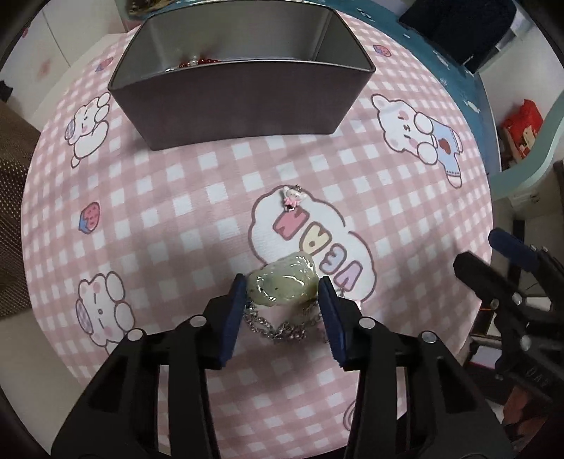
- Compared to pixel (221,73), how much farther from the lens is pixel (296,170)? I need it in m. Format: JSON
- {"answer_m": 0.063}
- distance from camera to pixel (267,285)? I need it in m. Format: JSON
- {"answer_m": 0.120}
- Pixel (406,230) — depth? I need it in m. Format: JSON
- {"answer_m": 0.148}
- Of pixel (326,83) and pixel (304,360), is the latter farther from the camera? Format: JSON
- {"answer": true}
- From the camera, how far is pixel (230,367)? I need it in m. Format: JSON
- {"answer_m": 0.115}
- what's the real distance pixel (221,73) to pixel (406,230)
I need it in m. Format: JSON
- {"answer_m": 0.160}
